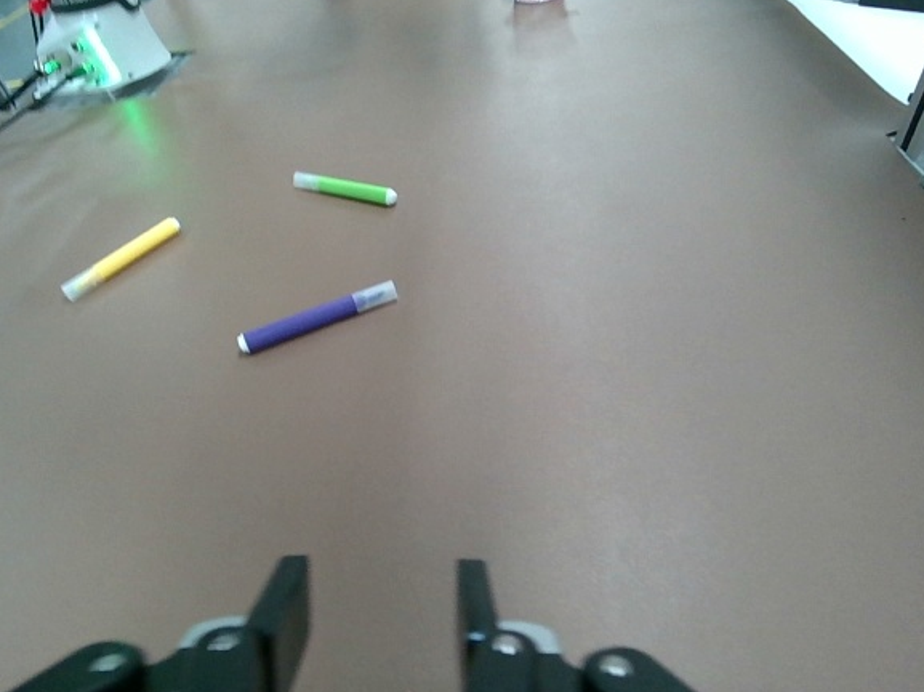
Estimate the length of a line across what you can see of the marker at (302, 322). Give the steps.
True size ≈ 13.2 cm
Edges: (238, 346), (395, 290)
Size in pixels = √((395 - 238)² + (346 - 290)²) = 167 px
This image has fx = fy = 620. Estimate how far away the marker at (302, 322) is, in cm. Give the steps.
Depth = focal length · true size / size in pixels = 620 · 13.2 / 167 = 49.0 cm
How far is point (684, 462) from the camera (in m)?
0.360
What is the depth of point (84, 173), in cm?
79.5
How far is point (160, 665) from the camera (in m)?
0.115
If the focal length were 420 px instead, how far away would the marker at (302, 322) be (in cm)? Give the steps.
Depth = focal length · true size / size in pixels = 420 · 13.2 / 167 = 33.2 cm
